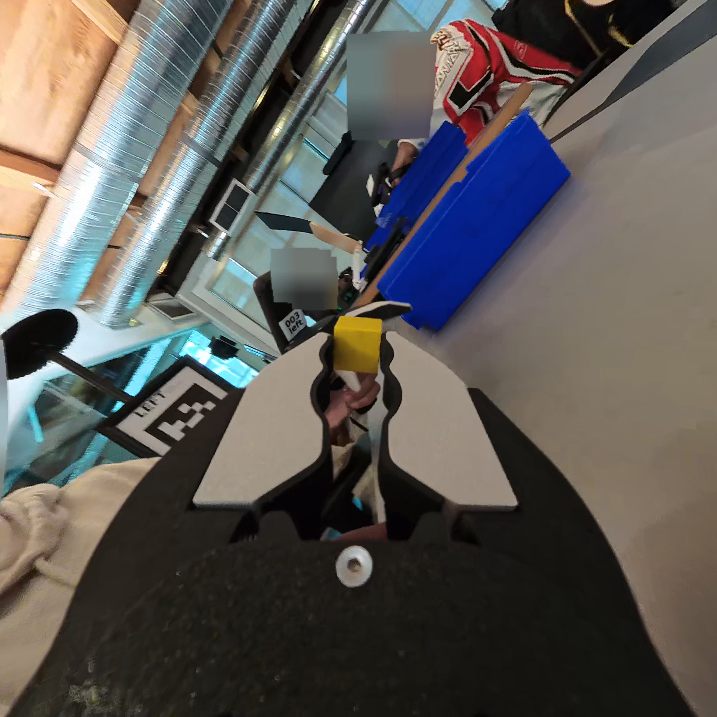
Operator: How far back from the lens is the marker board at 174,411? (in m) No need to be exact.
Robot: 0.69 meters
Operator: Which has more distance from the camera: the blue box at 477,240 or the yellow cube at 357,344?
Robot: the blue box
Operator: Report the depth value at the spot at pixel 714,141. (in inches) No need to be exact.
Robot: 9 inches
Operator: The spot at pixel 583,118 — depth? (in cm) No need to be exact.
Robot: 50 centimeters
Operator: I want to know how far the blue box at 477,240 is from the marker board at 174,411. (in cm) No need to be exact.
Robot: 71 centimeters
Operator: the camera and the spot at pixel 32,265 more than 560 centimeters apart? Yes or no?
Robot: no
